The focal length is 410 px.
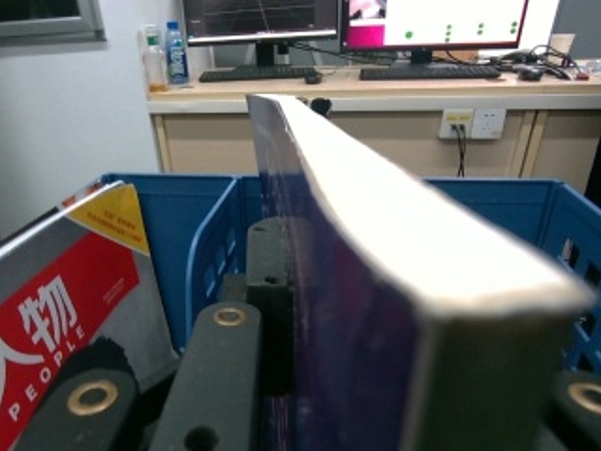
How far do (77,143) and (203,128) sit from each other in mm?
469

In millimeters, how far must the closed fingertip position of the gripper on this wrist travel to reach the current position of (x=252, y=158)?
1305

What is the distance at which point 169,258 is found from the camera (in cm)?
25.5

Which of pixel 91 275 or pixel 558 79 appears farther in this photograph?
pixel 558 79

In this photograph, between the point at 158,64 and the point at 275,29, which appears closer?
the point at 158,64

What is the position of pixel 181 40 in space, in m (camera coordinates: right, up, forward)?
(-0.421, 0.652, 1.399)

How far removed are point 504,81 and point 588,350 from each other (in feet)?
4.32

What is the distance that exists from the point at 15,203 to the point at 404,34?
1.61 metres

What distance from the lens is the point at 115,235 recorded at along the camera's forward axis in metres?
0.23

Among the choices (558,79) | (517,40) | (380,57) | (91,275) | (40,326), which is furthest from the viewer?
(380,57)

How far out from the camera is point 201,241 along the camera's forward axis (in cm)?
16.9

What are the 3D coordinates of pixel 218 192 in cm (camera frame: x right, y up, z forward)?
(-4.8, 1.9, 23.3)

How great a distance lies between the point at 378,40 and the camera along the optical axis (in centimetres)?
151.4

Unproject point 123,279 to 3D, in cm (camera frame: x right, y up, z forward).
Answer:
(-10.6, -3.2, 23.5)

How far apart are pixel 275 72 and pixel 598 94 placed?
0.99 metres

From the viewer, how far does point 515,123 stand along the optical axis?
1.28 m

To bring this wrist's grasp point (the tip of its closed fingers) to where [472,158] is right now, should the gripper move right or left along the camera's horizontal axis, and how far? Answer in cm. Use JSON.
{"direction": "right", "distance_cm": 54.3}

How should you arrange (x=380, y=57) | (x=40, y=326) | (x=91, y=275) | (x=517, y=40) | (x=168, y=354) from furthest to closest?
(x=380, y=57) > (x=517, y=40) > (x=168, y=354) > (x=91, y=275) > (x=40, y=326)

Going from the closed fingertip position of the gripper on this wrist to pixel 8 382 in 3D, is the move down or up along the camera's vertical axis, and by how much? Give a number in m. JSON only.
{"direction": "down", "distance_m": 0.054}

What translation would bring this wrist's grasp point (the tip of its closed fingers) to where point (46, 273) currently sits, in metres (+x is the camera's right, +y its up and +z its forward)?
(-0.115, -0.013, 0.063)

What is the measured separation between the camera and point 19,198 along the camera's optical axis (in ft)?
4.91

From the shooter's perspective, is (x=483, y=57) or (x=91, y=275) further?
(x=483, y=57)

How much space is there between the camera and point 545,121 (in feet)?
4.17

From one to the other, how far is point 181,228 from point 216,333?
0.18 m

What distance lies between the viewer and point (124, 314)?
235 mm

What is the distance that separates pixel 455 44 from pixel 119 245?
60.94 inches

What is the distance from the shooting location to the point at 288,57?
177.3cm
